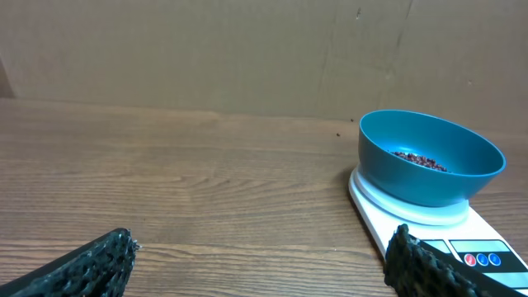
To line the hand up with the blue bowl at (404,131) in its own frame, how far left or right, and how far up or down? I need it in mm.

219 right and 87 down

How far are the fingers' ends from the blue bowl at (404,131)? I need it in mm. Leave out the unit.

397

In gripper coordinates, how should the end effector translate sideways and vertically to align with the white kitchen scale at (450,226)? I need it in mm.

223 right and 151 down

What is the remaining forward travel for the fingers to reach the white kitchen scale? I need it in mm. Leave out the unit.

176

